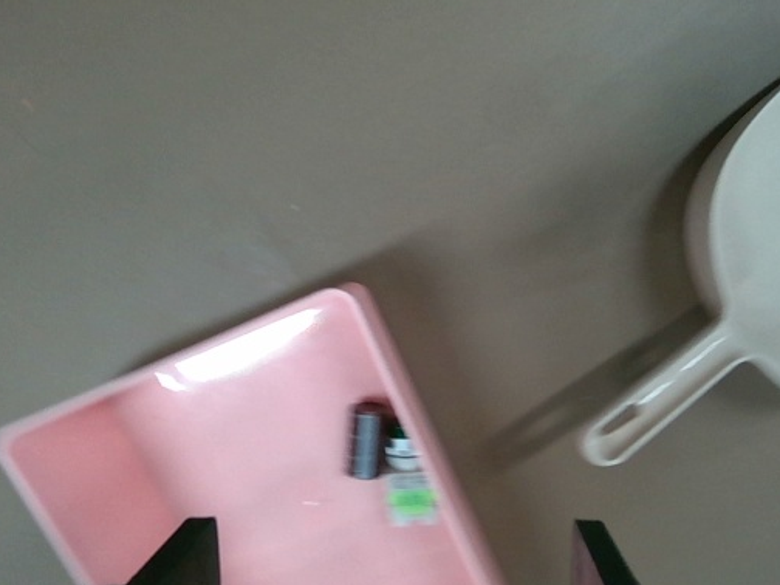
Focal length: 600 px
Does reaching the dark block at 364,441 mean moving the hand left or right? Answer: left
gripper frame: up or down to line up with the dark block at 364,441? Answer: down
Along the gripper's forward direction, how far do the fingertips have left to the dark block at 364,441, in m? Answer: 0.262
